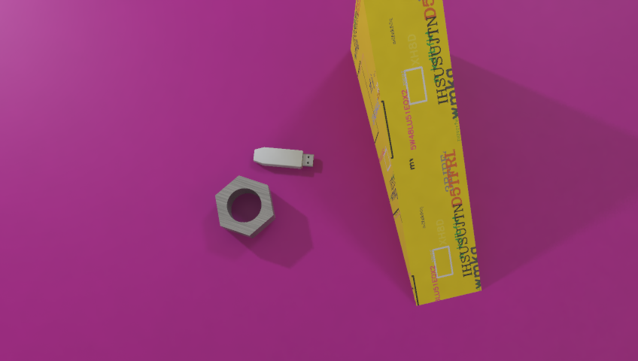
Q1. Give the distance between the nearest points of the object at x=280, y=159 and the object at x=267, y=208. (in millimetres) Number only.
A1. 13

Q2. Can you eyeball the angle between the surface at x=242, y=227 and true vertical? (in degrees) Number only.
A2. 89

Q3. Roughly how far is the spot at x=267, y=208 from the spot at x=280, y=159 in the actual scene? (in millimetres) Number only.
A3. 35

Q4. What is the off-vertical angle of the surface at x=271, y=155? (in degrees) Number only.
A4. 90

